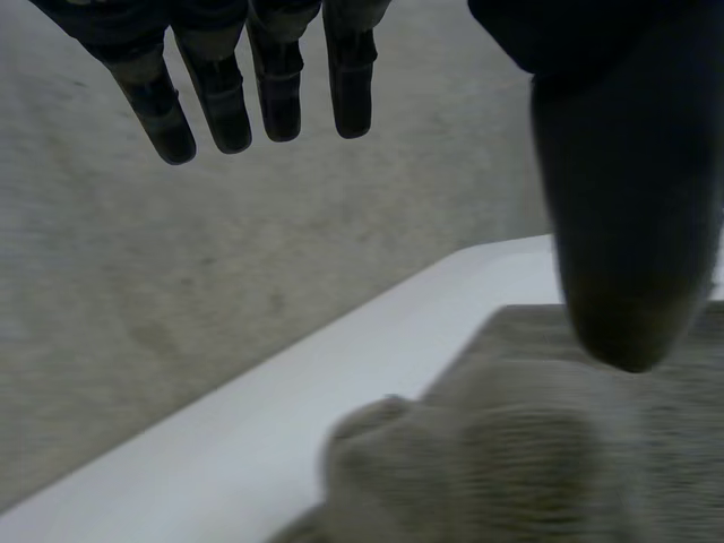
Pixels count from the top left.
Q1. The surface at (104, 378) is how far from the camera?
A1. Around 53.2 centimeters.

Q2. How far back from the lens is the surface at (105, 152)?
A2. 55.1 centimeters from the camera.

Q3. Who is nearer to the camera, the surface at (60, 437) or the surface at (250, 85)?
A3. The surface at (60, 437) sits closer.

